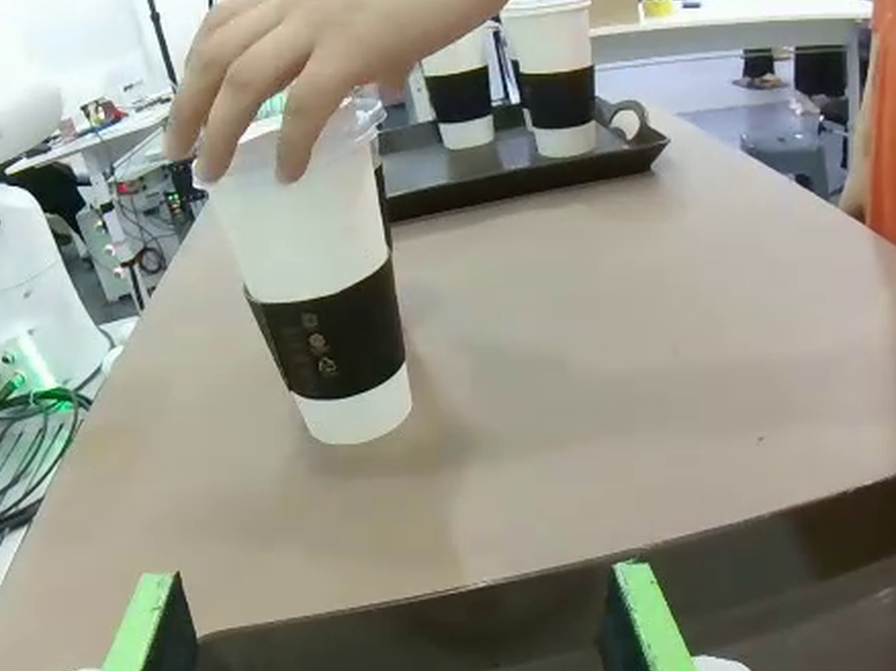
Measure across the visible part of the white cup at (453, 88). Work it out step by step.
True span: about 7.1 cm
Edges: (427, 90), (489, 86)
Apparent span = sqrt((489 - 427)^2 + (90 - 86)^2) = 62 px
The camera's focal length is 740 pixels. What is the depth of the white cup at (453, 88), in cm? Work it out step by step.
Depth = focal length * true span / apparent span = 740 * 7.1 / 62 = 84.7 cm
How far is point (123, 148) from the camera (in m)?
2.649
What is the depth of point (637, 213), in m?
0.589
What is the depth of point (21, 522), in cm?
64.1
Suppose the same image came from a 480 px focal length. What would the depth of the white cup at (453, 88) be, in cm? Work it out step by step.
Depth = focal length * true span / apparent span = 480 * 7.1 / 62 = 55.0 cm
